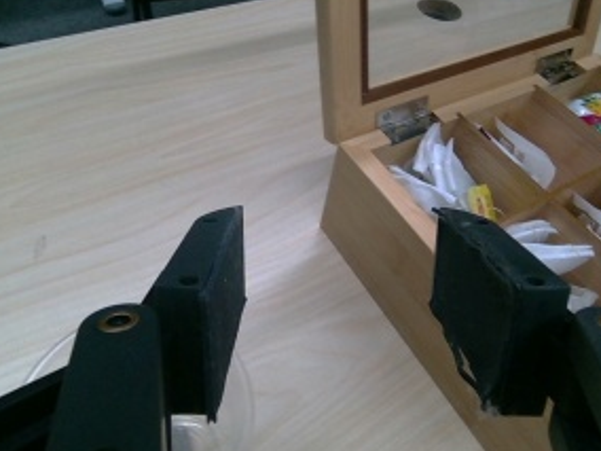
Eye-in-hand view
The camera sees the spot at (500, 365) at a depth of 7.8 centimetres.
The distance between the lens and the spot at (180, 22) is 43.7 centimetres.
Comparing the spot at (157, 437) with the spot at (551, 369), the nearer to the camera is the spot at (157, 437).
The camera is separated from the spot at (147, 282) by 26.6 centimetres.
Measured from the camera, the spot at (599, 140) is 27.1 centimetres away.
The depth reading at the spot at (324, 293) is 27.4 centimetres.
